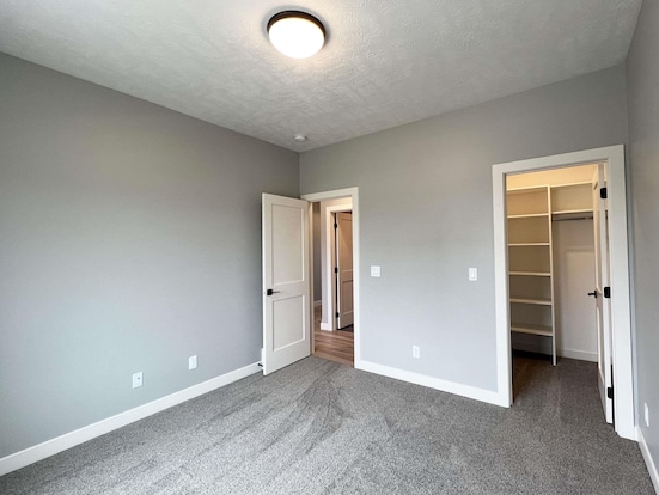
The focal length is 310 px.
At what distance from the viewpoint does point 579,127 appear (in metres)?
2.24

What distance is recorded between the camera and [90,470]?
212 cm

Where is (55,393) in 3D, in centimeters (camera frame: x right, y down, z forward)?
(-191, 102, 233)

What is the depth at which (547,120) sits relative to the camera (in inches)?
93.5

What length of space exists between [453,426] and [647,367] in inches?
51.6

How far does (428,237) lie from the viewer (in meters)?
3.03

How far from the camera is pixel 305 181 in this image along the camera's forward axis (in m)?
4.11

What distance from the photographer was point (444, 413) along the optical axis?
256 cm

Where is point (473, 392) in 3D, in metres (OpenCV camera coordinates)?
(1.32, 1.32, 2.77)

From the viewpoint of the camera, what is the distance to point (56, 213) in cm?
232

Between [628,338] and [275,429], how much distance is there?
8.72ft

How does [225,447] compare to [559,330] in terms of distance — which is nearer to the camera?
[225,447]

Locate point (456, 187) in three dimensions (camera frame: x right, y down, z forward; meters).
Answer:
(1.21, -0.58, 2.85)

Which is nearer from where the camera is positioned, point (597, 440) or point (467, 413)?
point (597, 440)

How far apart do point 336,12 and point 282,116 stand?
1444 millimetres

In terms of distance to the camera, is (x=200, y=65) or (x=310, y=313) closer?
(x=200, y=65)

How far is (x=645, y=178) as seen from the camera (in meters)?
1.67

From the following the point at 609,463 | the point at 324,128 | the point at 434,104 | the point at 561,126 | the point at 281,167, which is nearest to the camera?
the point at 609,463

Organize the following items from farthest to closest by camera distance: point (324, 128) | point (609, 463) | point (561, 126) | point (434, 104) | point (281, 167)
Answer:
point (281, 167) > point (324, 128) > point (434, 104) > point (561, 126) > point (609, 463)

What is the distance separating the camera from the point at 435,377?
3014mm

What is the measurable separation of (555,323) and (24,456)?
505 centimetres

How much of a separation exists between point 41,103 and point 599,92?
4.02 meters

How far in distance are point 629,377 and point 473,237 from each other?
1459mm
